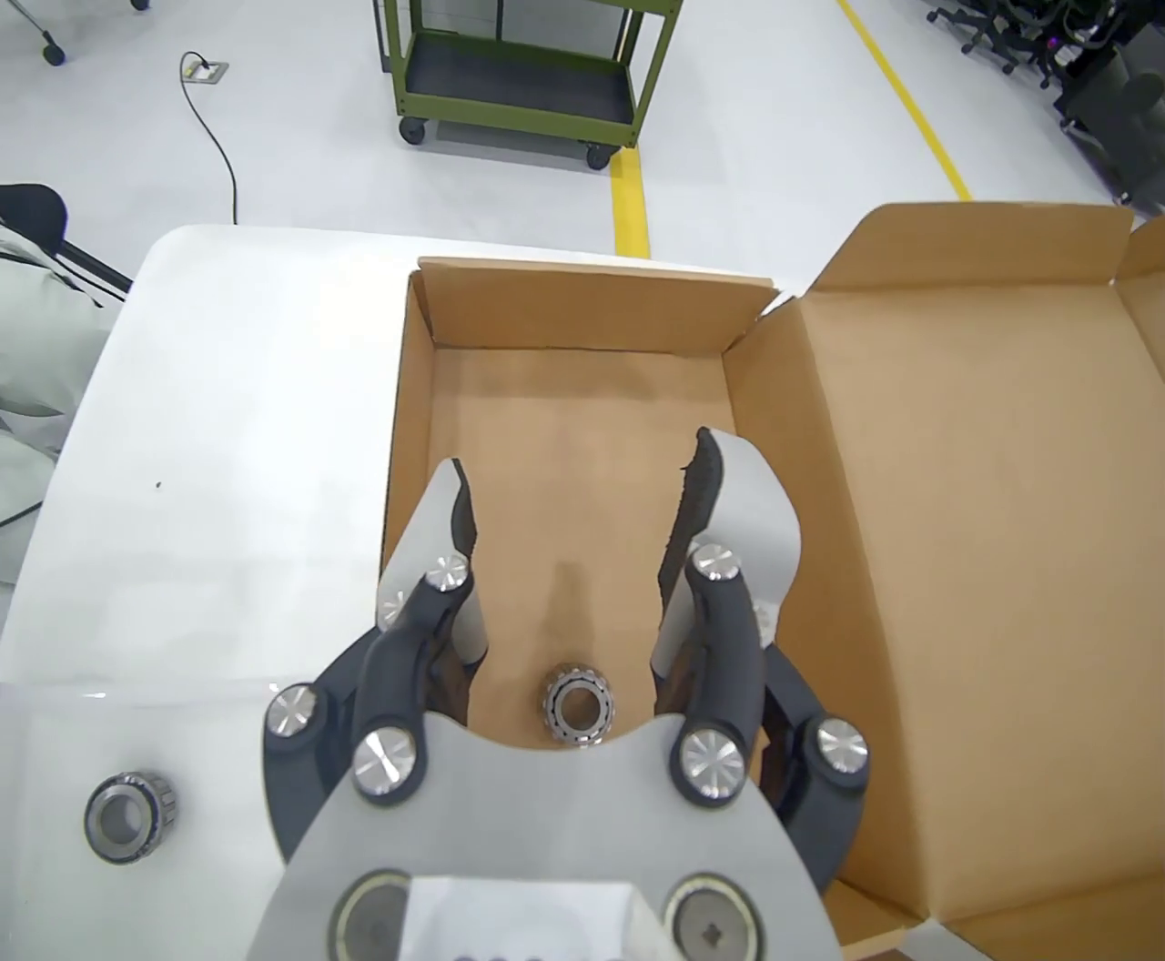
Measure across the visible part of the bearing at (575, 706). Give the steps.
Real span ~ 3.4 cm
Endpoints: (542, 706), (613, 706)
Span in the image = 613 - 542 = 71 px
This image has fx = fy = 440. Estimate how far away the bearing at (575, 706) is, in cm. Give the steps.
Depth = focal length * real span / span in the image = 440 * 3.4 / 71 = 21.1 cm
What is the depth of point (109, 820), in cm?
17.0
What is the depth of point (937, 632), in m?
0.181
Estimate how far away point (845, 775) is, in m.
0.061
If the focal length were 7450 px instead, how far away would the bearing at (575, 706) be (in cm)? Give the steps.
Depth = focal length * real span / span in the image = 7450 * 3.4 / 71 = 356.8 cm
